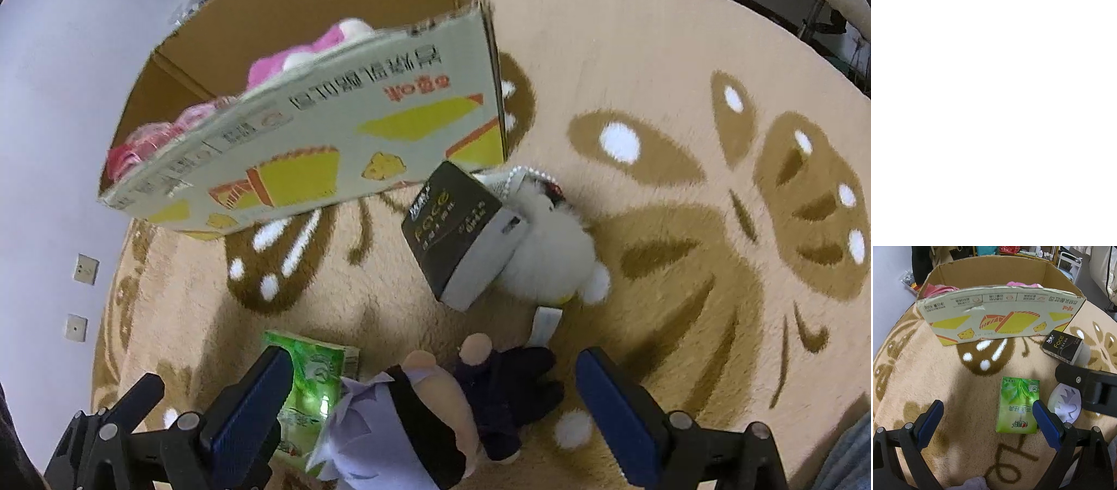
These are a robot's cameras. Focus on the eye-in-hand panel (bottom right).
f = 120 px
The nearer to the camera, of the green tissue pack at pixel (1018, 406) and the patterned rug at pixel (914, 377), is the green tissue pack.
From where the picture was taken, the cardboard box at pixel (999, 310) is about 13.9 centimetres away.
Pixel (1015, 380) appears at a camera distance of 15.0 centimetres.
